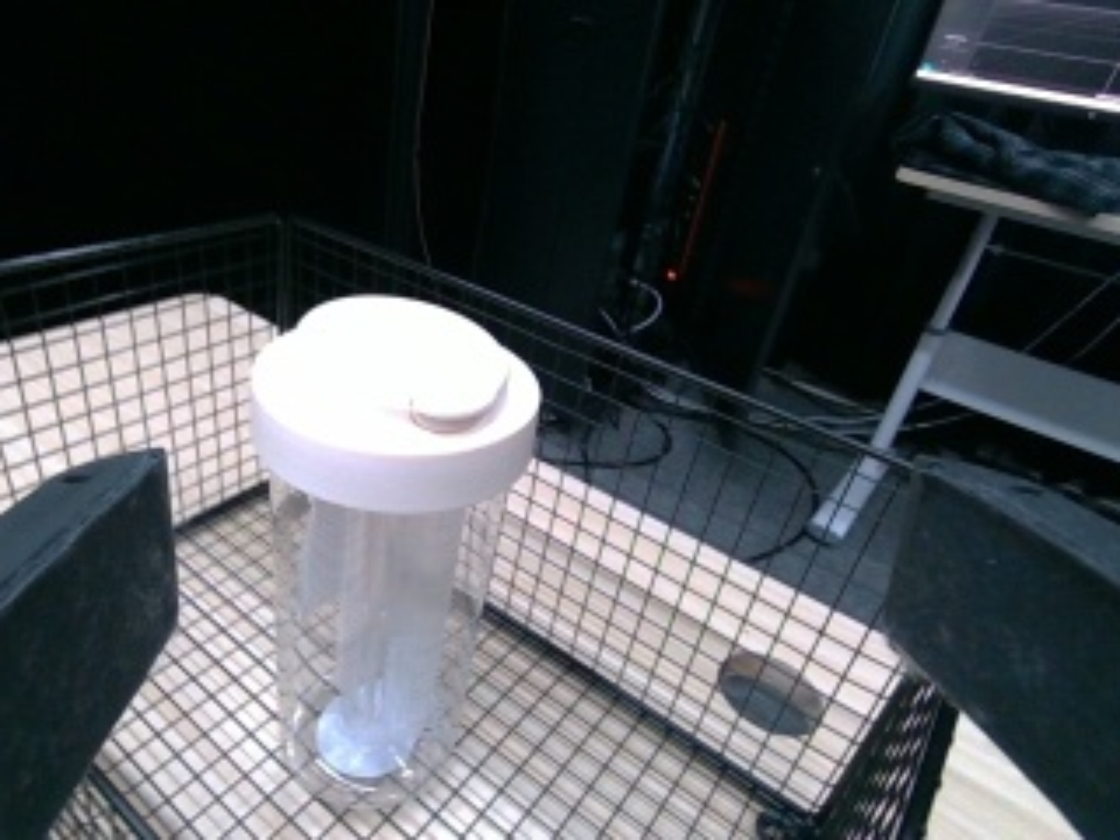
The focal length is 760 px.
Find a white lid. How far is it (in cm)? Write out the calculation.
Position in the image: (397, 397)
Endpoints: (254, 385), (532, 425)
Size in pixels = √((532 − 254)² + (425 − 385)²) = 281 px
Actual size ≈ 7.6 cm
Depth = focal length × actual size / size in pixels = 760 × 7.6 / 281 = 20.6 cm
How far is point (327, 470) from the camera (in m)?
0.195
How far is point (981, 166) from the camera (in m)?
1.171
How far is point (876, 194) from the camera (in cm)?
160.2
